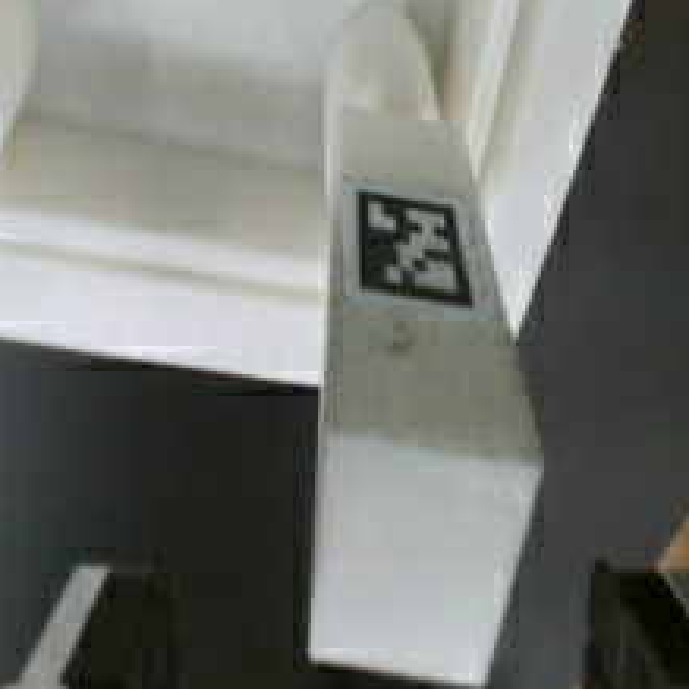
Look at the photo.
Input: Guess how far pixel (372, 404) is from the lens. Round it.
Output: approximately 0.07 m
Input: Estimate the camera's range to pixel (136, 240). Round it.
Output: approximately 0.14 m
Input: hey which is further back, pixel (124, 416) or pixel (322, 29)
Output: pixel (124, 416)
Input: Give the depth of pixel (99, 275) relative to the camera. Round it.
Output: approximately 0.15 m
